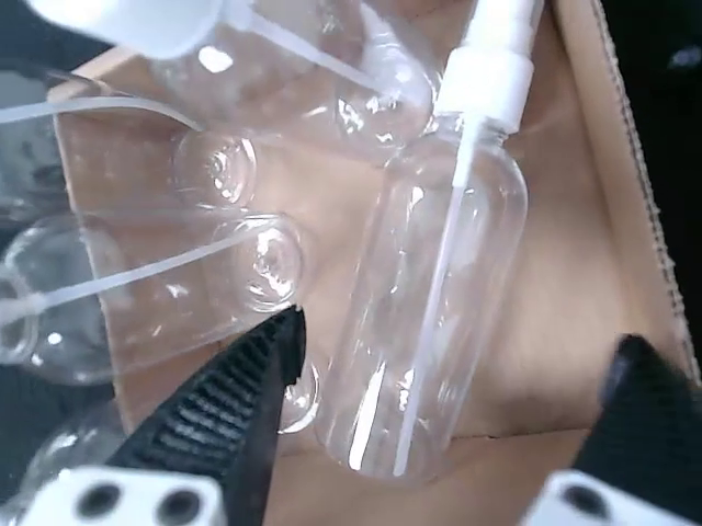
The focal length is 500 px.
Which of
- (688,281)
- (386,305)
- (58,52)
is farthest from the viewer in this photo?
(58,52)

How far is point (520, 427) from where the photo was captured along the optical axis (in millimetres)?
157

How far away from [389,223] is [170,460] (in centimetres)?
10.4

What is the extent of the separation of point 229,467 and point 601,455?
0.197ft

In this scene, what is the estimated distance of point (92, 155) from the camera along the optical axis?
0.538 feet

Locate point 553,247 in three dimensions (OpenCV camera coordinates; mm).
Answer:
(61, -3, 148)

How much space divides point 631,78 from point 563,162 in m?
0.027

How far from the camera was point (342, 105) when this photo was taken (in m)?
0.164

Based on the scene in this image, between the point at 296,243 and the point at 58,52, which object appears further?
the point at 58,52

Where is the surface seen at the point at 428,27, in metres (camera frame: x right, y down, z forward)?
(0.026, -0.071, 0.156)

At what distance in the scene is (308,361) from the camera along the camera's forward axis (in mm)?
188

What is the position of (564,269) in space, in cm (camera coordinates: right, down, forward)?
(6.4, 0.4, 14.7)

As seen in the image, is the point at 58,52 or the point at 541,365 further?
the point at 58,52

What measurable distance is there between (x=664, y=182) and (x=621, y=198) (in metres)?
0.027

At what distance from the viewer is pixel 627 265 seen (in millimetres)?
133

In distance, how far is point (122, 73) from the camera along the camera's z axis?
154mm

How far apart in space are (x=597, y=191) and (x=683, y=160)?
0.86 inches

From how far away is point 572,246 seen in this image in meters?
0.145

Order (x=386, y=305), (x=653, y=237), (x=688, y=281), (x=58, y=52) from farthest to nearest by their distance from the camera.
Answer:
(x=58, y=52)
(x=386, y=305)
(x=688, y=281)
(x=653, y=237)

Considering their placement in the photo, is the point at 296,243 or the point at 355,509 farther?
the point at 296,243

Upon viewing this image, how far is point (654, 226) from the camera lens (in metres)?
0.100

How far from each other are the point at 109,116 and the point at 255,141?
4.9 cm

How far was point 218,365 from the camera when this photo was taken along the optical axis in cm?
10.5
